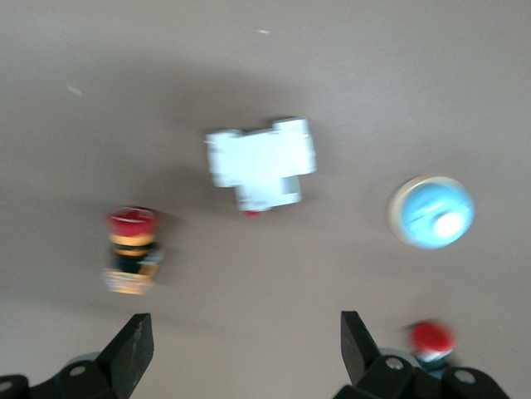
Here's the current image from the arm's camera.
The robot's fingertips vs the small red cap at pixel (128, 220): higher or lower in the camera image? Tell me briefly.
In the camera image, the robot's fingertips appear lower than the small red cap at pixel (128, 220).
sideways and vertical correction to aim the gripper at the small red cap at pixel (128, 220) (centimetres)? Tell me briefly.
The offset is 11.1 cm left and 2.8 cm up.
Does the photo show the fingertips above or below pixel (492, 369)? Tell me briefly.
The fingertips appear above pixel (492, 369) in the photo.
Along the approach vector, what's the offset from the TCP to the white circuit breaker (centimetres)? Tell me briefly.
10.3 cm.
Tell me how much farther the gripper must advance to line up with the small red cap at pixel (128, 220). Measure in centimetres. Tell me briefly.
About 12.3 cm along the axis.
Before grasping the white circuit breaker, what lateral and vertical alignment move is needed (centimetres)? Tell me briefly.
Approximately 0.8 cm right and 7.9 cm up.
